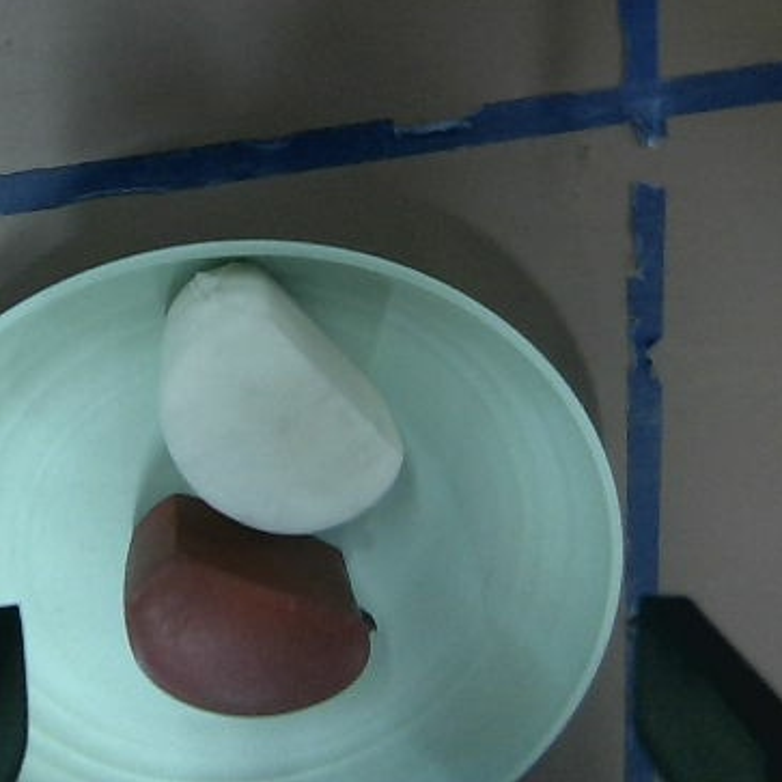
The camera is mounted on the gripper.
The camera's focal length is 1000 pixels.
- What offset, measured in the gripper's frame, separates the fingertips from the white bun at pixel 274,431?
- Left by 0.6 cm, up by 1.5 cm, forward by 6.2 cm
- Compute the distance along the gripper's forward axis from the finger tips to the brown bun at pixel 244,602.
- Approximately 7.5 cm
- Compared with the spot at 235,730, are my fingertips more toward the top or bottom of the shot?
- Top
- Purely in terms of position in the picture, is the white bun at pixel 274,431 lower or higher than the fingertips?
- Higher
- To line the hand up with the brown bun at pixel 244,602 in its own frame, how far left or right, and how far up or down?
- Left by 1.3 cm, down by 3.0 cm
